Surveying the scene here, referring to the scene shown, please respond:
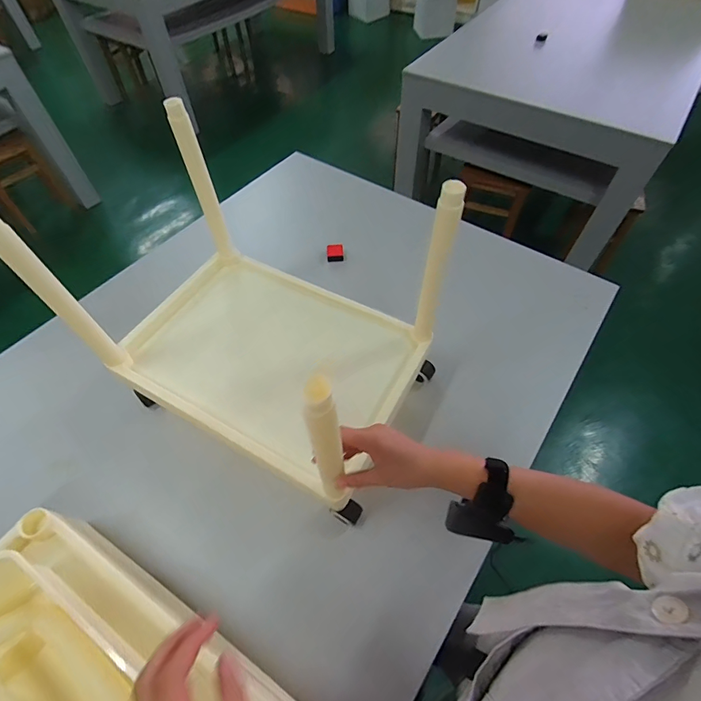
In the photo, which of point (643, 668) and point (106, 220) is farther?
point (106, 220)

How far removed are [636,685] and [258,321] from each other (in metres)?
0.67

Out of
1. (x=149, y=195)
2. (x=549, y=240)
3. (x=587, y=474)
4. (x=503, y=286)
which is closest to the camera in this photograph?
(x=503, y=286)

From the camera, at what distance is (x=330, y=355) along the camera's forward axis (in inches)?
29.94

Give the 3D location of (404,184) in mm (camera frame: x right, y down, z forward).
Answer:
(275, -841, 2004)

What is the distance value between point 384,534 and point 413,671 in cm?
17.9

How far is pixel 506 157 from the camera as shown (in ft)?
5.51

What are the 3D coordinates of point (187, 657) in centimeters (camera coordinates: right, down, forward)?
(-11.5, 21.6, 27.9)

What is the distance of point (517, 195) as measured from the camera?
1.74m

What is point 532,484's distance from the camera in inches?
16.45

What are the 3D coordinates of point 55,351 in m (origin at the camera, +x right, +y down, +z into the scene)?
(-0.802, 0.004, 1.076)

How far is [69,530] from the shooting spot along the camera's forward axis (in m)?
0.55

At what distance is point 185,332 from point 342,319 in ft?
0.95

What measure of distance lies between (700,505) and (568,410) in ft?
4.71

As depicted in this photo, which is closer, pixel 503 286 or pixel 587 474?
pixel 503 286

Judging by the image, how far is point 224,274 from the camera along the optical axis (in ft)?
2.65

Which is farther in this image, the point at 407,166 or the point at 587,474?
the point at 407,166

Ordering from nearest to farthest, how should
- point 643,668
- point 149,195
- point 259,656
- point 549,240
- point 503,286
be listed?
point 643,668
point 259,656
point 503,286
point 549,240
point 149,195

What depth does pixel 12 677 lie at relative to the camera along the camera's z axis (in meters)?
0.44

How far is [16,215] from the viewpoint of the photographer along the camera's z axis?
6.633 feet

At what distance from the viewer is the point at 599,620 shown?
0.24 meters

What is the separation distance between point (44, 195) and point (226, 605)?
2418 millimetres

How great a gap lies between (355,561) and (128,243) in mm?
2379
